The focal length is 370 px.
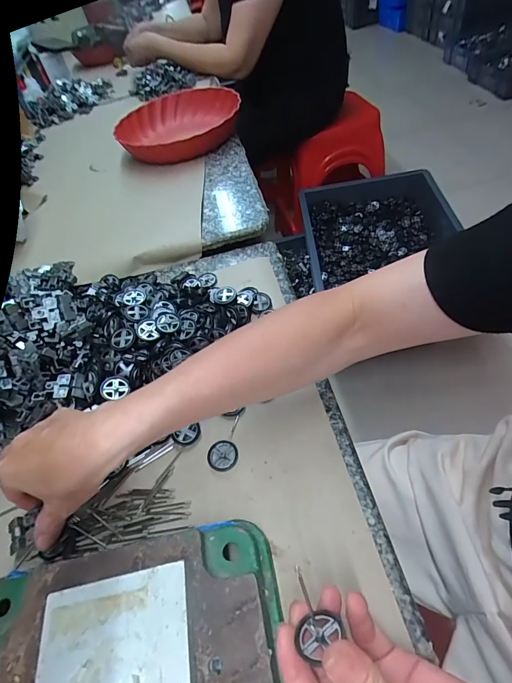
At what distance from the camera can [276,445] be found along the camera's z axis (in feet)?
1.115

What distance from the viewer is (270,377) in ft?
0.937

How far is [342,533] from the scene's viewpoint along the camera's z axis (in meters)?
0.286

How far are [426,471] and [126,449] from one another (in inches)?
13.64

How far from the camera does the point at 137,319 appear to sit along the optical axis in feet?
1.342

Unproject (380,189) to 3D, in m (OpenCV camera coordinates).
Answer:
(0.396, -0.484, 1.179)

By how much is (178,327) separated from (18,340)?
0.171 metres

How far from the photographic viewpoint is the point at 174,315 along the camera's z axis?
40.1 centimetres

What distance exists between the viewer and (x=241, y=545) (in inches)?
10.59

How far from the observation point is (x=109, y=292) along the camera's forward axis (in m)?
0.461

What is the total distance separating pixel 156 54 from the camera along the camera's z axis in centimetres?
97.8

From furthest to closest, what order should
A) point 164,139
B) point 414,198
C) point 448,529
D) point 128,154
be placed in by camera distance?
point 414,198
point 164,139
point 128,154
point 448,529

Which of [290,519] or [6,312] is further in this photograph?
[6,312]

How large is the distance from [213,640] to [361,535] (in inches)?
4.96

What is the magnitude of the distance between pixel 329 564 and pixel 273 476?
0.256ft

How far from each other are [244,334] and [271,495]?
0.139m

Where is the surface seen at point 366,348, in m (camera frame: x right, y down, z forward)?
(0.090, 0.006, 0.302)

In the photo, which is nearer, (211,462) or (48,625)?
(48,625)

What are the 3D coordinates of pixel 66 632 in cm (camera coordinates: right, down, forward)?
(-11.8, 18.1, 23.1)

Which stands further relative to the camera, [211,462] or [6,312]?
[6,312]

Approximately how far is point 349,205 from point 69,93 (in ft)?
2.748

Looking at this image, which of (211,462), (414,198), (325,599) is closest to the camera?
(325,599)

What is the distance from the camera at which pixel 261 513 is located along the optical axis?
304 millimetres
